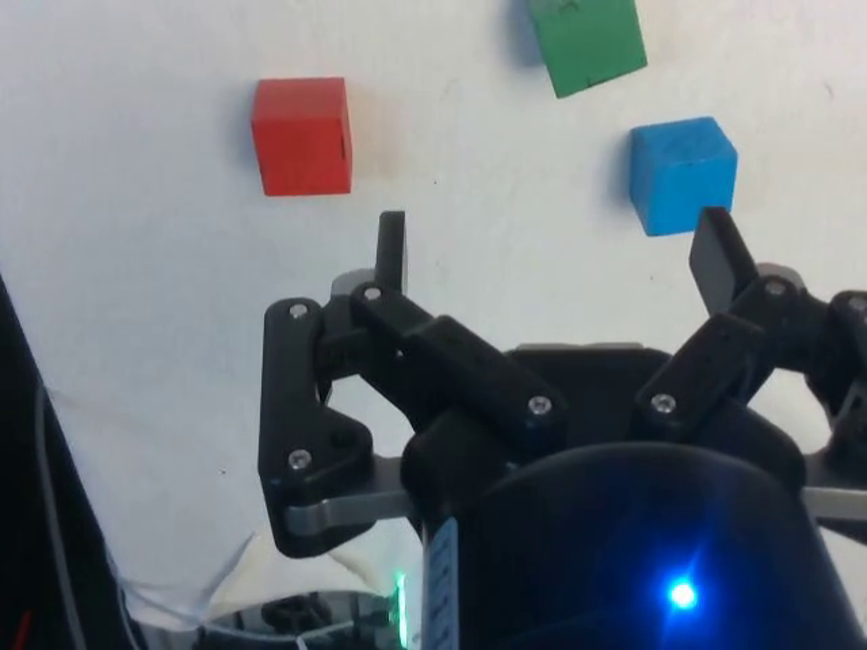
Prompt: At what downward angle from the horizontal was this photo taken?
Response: 50 deg

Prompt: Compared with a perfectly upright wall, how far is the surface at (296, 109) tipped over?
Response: 3 deg

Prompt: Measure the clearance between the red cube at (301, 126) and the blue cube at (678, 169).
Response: 17.3 centimetres

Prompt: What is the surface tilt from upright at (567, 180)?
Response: 90 deg

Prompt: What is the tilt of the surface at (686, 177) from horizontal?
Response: 3 deg

